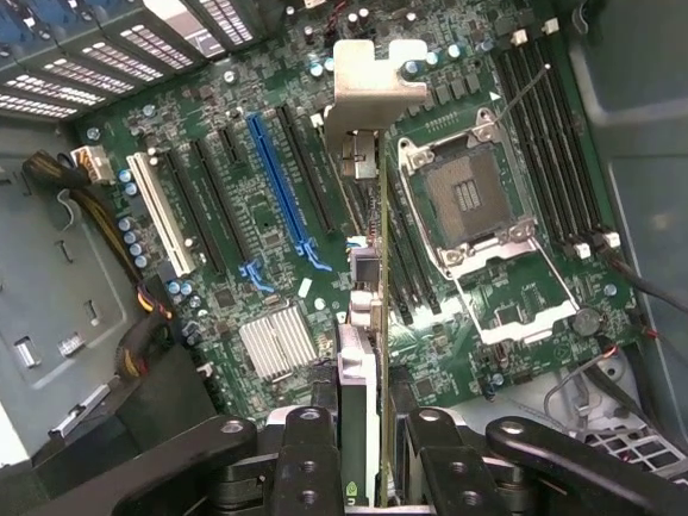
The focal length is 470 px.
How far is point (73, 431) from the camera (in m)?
0.215
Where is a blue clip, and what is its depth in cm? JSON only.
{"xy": [250, 269], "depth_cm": 31.6}
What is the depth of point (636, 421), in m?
0.349
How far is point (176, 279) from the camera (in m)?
0.327
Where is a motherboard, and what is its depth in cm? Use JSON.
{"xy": [236, 206], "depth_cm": 32.1}
